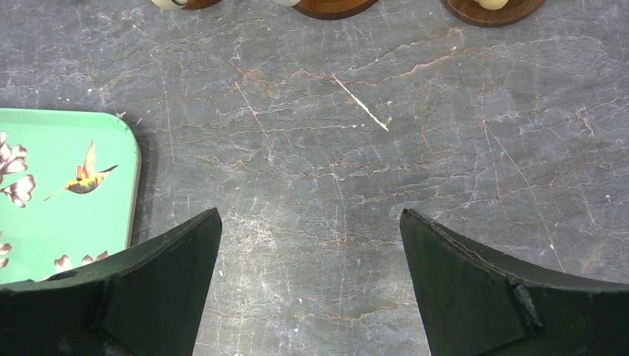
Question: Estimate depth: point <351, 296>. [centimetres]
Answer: around 25.6cm

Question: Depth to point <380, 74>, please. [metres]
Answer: around 0.271m

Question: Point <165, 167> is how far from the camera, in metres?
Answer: around 0.296m

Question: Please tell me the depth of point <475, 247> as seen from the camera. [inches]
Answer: around 3.8in

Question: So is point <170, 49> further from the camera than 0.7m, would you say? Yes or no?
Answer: no

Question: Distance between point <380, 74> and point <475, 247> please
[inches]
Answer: around 8.1in

